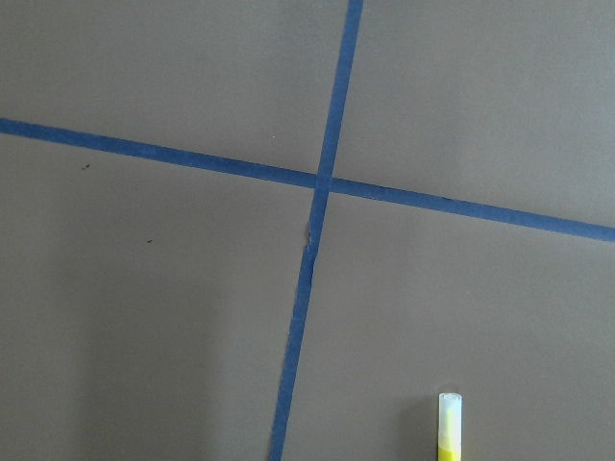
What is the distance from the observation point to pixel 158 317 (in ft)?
0.990

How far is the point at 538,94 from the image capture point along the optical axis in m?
0.314

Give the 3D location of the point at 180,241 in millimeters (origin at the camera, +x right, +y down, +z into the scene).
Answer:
(-87, 9, 302)

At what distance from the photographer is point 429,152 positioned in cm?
31.0

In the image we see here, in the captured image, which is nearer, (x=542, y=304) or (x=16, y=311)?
(x=16, y=311)

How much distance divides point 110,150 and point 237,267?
0.116 metres

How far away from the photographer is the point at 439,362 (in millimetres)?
314

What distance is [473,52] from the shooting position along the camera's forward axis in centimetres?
31.0

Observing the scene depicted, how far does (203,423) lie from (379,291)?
0.496 feet

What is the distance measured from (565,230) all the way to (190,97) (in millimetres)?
279

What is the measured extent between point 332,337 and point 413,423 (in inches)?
3.34

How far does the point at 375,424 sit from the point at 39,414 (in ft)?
0.751

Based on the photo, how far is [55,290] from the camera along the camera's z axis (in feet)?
0.976

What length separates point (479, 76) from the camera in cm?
31.1

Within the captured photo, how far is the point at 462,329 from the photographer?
31.5 centimetres

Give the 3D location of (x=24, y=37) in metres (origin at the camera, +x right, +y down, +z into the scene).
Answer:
(-0.188, -0.127, 0.292)

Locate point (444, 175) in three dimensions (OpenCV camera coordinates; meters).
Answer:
(0.095, -0.038, 0.311)

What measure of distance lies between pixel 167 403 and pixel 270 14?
0.900 feet

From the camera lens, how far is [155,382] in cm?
30.3

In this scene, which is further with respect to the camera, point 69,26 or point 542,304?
point 542,304
